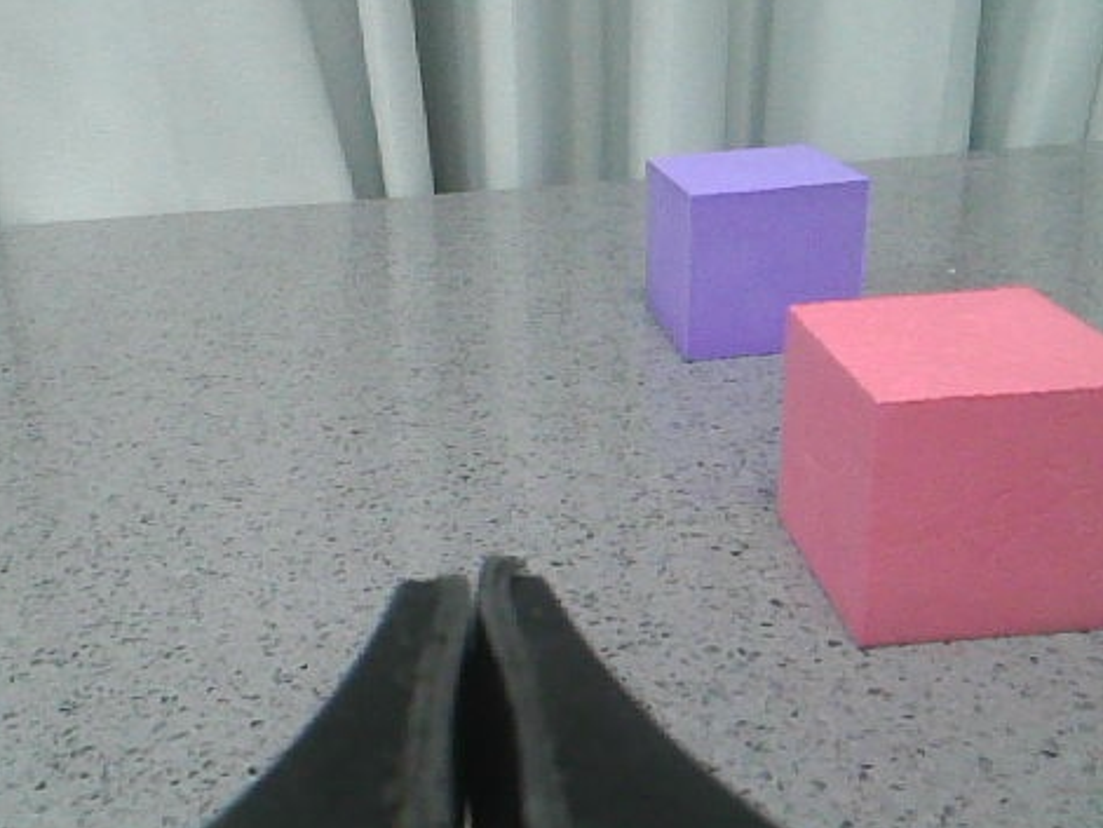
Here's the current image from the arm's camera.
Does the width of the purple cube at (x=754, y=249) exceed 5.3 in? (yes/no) no
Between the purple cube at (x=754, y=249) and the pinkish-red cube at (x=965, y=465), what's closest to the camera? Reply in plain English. Pretty sure it's the pinkish-red cube.
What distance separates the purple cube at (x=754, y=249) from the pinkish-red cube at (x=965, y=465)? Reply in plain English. I'd say 6.5 in.
